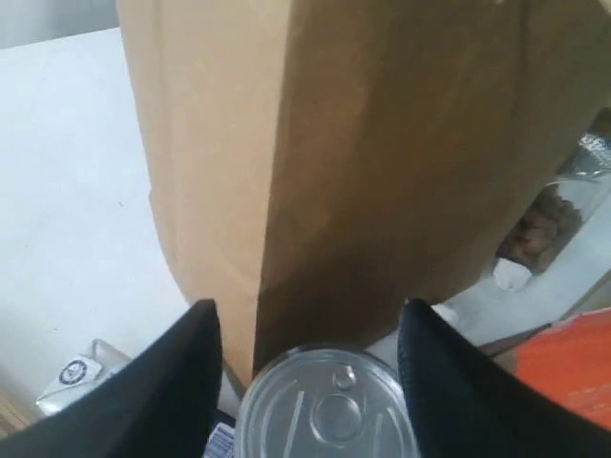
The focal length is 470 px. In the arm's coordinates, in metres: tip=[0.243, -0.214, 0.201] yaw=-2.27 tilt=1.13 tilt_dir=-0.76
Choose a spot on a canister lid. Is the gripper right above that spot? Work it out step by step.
Canister lid: pixel (329, 405)
Where the gripper would land: (278, 436)
Gap right in the image ≈ 0.020 m
Gap up in the image ≈ 0.012 m
Image right, in the arm's axes = (cos(yaw), sin(yaw)) = (cos(-2.27), sin(-2.27)) = (-0.644, -0.765)
Image up, in the arm's axes = (-sin(yaw), cos(yaw)) = (0.765, -0.644)
Move = gap right × image right + gap up × image up = 0.020 × (-0.644, -0.765) + 0.012 × (0.765, -0.644) = (-0.004, -0.023) m
Target = tip + move = (0.243, -0.214) + (-0.004, -0.023) = (0.239, -0.237) m
Length of the move = √((-0.004)² + (-0.023)²) = 0.023 m
Lined up (within 0.02 m)? 0.023 ≥ 0.02, so no
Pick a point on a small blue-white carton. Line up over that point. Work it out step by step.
Small blue-white carton: pixel (81, 366)
Where the gripper would land: (278, 436)
Gap right in the image ≈ -0.099 m
Gap up in the image ≈ 0.054 m
Image right, in the arm's axes = (cos(yaw), sin(yaw)) = (cos(-2.27), sin(-2.27)) = (-0.644, -0.765)
Image up, in the arm's axes = (-sin(yaw), cos(yaw)) = (0.765, -0.644)
Move = gap right × image right + gap up × image up = -0.099 × (-0.644, -0.765) + 0.054 × (0.765, -0.644) = (0.105, 0.041) m
Target = tip + move = (0.243, -0.214) + (0.105, 0.041) = (0.348, -0.173) m
Length of the move = √(0.105² + 0.041²) = 0.113 m
Lined up to begin with (within 0.02 m)? 0.113 ≥ 0.02, so no
